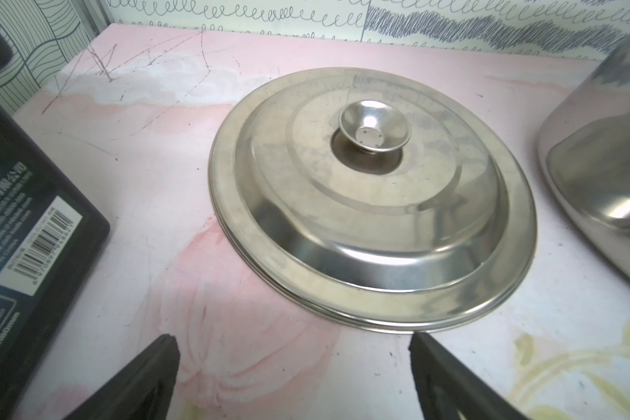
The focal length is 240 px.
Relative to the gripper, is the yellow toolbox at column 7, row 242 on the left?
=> yes
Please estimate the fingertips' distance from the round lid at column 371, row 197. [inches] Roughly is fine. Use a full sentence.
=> The distance from the fingertips to the round lid at column 371, row 197 is 4 in.
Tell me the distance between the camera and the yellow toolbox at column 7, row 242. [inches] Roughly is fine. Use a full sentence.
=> The yellow toolbox at column 7, row 242 is at a depth of 4 in.
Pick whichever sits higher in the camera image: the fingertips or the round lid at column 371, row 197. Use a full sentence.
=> In the camera image, the round lid at column 371, row 197 appears higher than the fingertips.
